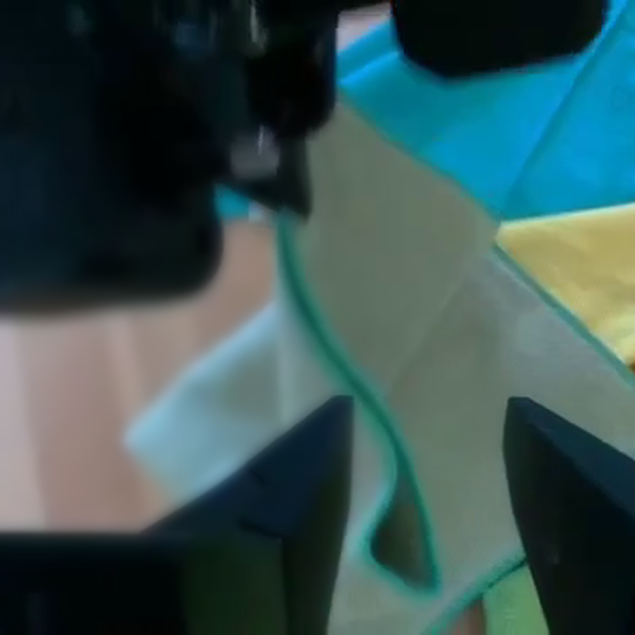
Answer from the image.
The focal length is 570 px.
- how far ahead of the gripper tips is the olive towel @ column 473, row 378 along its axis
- about 0.163 metres
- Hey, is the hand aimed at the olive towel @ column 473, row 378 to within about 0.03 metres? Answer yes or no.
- no
